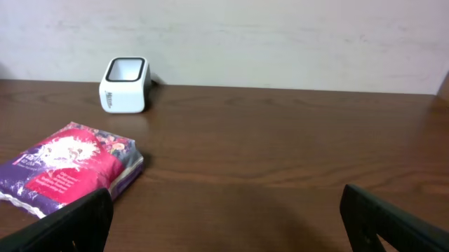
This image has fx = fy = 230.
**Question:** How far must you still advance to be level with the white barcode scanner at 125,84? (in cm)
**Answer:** 37.0cm ahead.

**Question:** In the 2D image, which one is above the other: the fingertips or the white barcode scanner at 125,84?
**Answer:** In the 2D image, the white barcode scanner at 125,84 is above the fingertips.

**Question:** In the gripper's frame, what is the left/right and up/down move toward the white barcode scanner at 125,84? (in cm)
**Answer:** It's 19.5cm to the left and 4.2cm down in the gripper's frame.

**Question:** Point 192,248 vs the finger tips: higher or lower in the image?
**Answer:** Point 192,248 is lower in the image.

